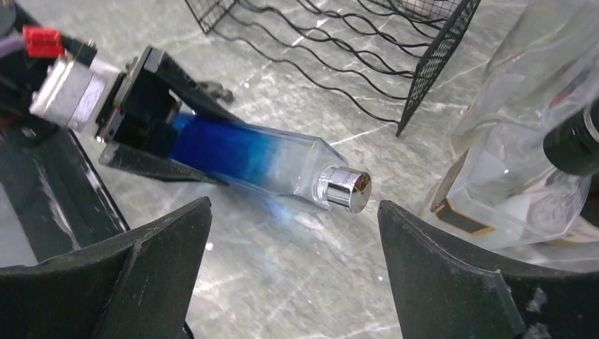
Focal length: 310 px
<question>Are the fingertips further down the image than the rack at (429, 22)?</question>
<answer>Yes.</answer>
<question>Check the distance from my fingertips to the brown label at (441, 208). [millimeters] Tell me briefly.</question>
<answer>From the end effector fingertips to the brown label at (441, 208) it is 153 mm.</answer>
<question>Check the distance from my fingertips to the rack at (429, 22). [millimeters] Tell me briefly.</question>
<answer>From the end effector fingertips to the rack at (429, 22) it is 450 mm.</answer>
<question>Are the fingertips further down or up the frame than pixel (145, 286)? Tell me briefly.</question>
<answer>The fingertips are further up in the frame.</answer>
